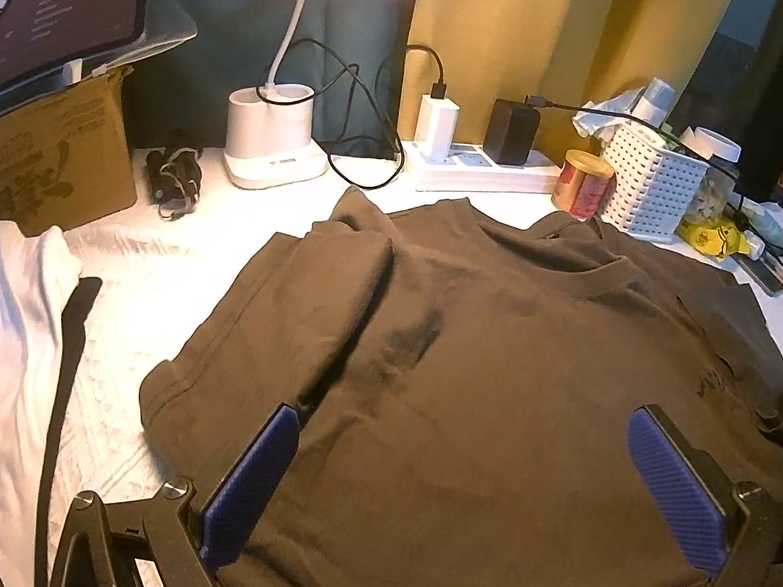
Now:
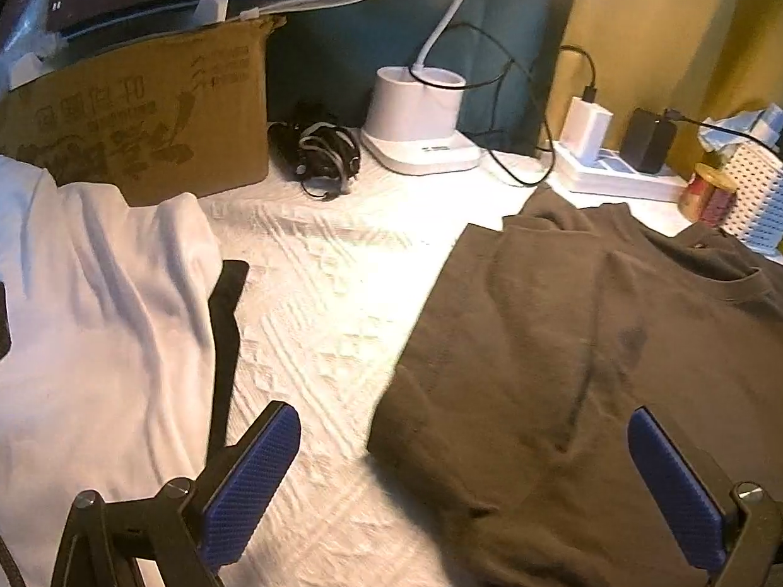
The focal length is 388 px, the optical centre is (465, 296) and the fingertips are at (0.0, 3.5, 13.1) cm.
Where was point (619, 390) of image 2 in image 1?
[380, 390]
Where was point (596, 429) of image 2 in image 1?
[334, 428]
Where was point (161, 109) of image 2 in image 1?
[46, 156]
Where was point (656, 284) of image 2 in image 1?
[470, 280]
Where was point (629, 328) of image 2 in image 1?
[405, 327]
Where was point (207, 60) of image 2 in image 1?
[73, 114]
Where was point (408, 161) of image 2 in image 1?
[253, 177]
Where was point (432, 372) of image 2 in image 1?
[199, 370]
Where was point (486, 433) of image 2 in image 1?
[226, 429]
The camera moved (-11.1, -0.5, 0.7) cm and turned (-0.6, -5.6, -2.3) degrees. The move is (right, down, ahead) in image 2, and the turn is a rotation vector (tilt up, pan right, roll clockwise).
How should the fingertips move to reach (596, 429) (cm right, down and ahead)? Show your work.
Same point in image 1: (334, 428)
Lens distortion: too large to triangulate
Depth by eye: about 16.3 cm
Right of the camera: about 6.0 cm
Down from the camera: about 6.1 cm
Offset = (right, down, depth) - fingertips = (6.0, 6.1, 16.3) - (0.0, 3.5, 13.1) = (6.0, 2.6, 3.2) cm
If I closed now, would that point be between the fingertips? no
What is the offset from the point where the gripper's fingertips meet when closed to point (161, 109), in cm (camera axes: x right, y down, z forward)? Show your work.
Same point in image 1: (46, 156)
Lens distortion: too large to triangulate
Depth by eye: about 16.5 cm
Right of the camera: about -19.0 cm
Down from the camera: about -11.7 cm
Offset = (right, down, depth) - fingertips = (-19.0, -11.7, 16.5) - (0.0, 3.5, 13.1) = (-19.0, -15.2, 3.4) cm
If I closed now, would that point be between the fingertips? no
